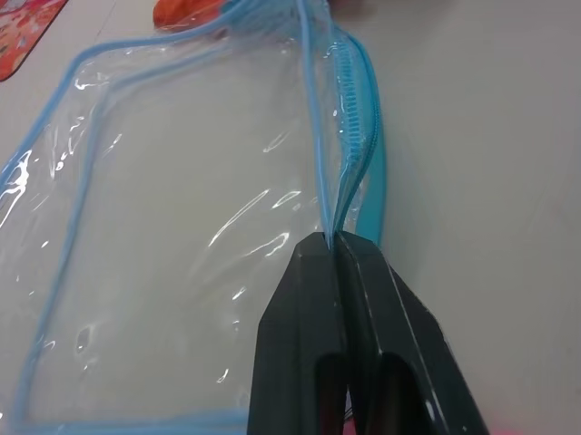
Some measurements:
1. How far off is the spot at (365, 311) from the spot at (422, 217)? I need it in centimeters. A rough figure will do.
Approx. 10 cm.
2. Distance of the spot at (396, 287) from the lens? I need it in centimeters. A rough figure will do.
Approx. 7 cm.
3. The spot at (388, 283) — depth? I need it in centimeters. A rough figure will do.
Approx. 7 cm.
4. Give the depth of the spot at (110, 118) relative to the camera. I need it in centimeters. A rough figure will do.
Approx. 24 cm.
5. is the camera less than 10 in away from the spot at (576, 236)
Yes.
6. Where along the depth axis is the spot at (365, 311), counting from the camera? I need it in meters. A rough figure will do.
Approx. 0.06 m.
